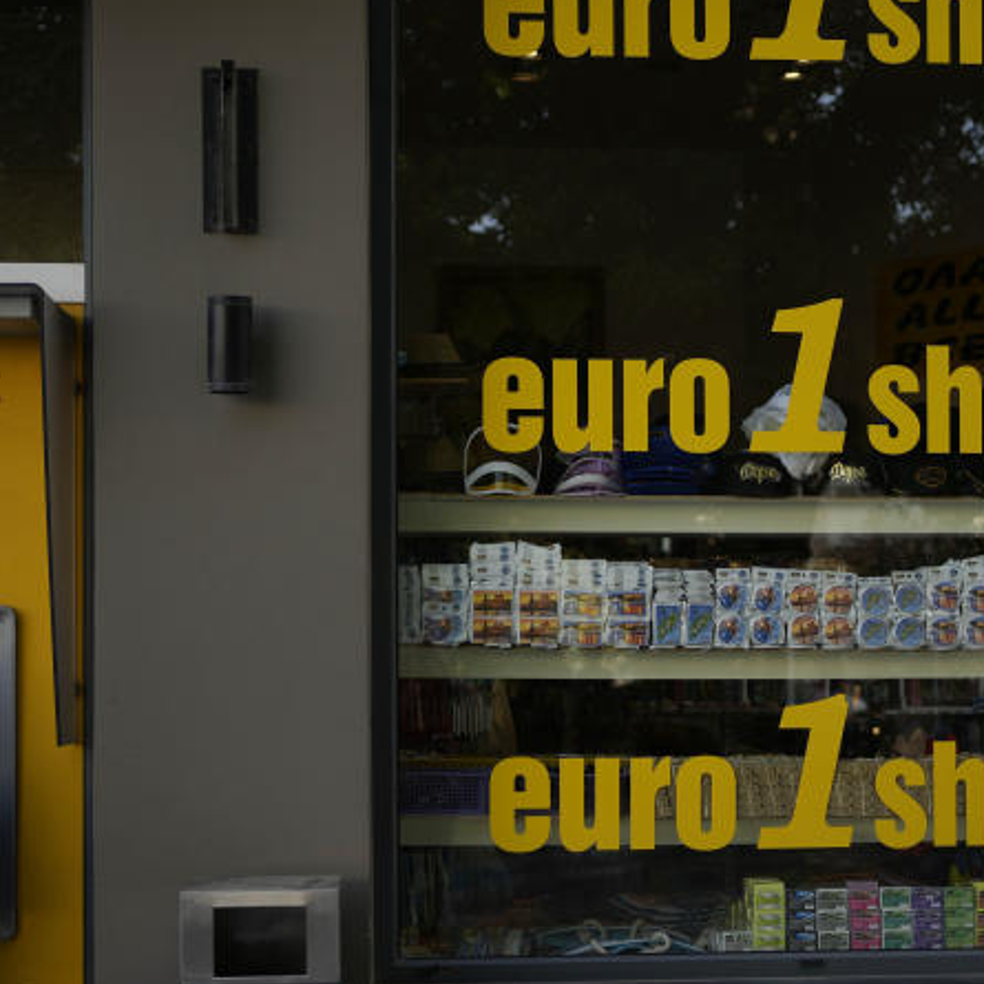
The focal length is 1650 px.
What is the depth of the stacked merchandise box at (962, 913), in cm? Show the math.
Opposite edges: (959, 884), (961, 949)
Real size: about 20.9 cm
Size in pixels = sqrt((961 - 959)^2 + (949 - 884)^2) = 65 px
Depth = focal length * real size / size in pixels = 1650 * 20.9 / 65 = 530.5 cm
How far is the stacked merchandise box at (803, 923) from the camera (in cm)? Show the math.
Opposite edges: (803, 888), (803, 952)
Real size: about 20.1 cm
Size in pixels = 952 - 888 = 64 px
Depth = focal length * real size / size in pixels = 1650 * 20.1 / 64 = 518.2 cm
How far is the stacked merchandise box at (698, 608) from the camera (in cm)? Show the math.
Opposite edges: (699, 569), (698, 648)
Real size: about 25.5 cm
Size in pixels = sqrt((699 - 698)^2 + (648 - 569)^2) = 79 px
Depth = focal length * real size / size in pixels = 1650 * 25.5 / 79 = 532.6 cm
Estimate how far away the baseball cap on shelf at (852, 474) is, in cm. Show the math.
Opposite edges: (821, 474), (884, 474)
Real size: about 20.5 cm
Size in pixels = 884 - 821 = 63 px
Depth = focal length * real size / size in pixels = 1650 * 20.5 / 63 = 536.9 cm
